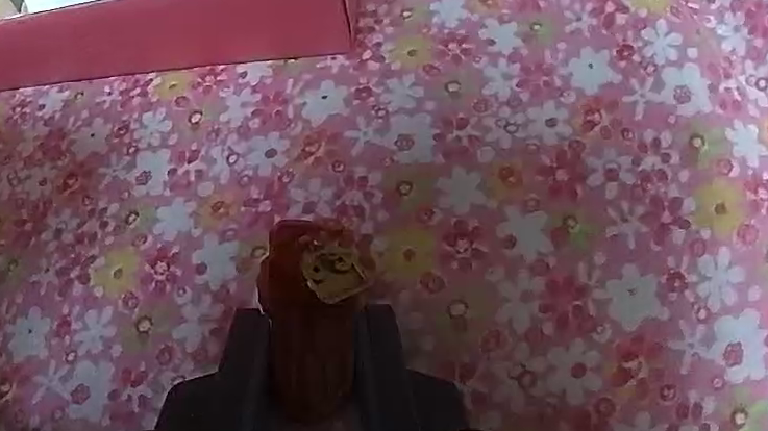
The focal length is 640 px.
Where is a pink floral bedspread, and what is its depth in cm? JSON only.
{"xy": [633, 108], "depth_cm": 14.0}
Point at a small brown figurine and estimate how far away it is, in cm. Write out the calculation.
Pixel: (315, 332)
Edge pixels: (313, 221), (313, 422)
Size in the image = 422 − 221 = 201 px
Real size ≈ 4.0 cm
Depth = focal length × real size / size in the image = 640 × 4.0 / 201 = 12.7 cm
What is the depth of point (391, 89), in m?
0.166
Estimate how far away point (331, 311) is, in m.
0.119
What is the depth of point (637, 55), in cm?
14.6
